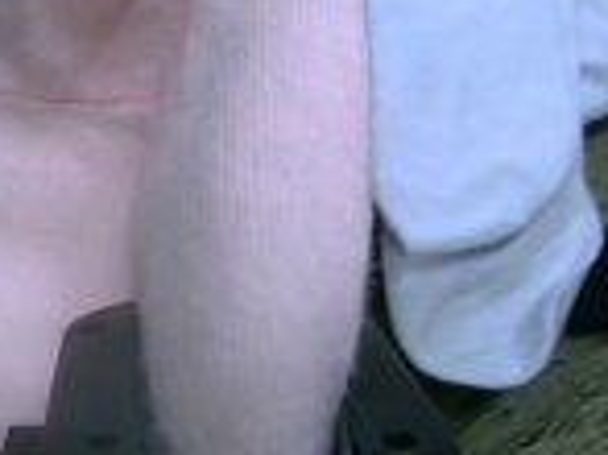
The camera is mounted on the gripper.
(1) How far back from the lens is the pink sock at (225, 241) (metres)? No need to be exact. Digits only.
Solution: 0.08
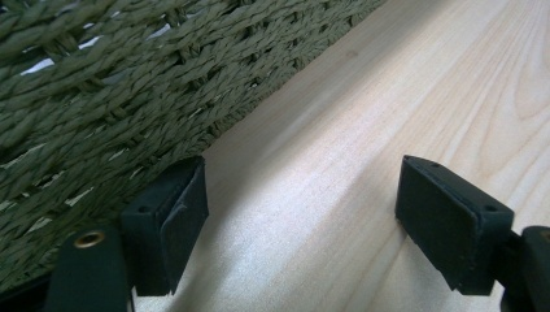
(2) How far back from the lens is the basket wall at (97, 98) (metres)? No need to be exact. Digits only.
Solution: 0.07
